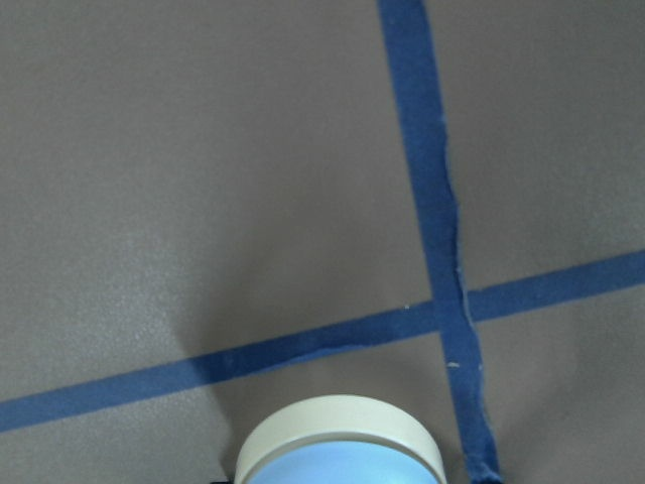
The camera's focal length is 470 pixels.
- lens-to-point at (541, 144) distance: 4.5in
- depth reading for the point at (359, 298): 5.1in
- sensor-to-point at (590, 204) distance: 4.7in
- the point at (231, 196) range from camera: 4.6in
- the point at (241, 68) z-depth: 4.1in
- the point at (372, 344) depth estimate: 5.3in
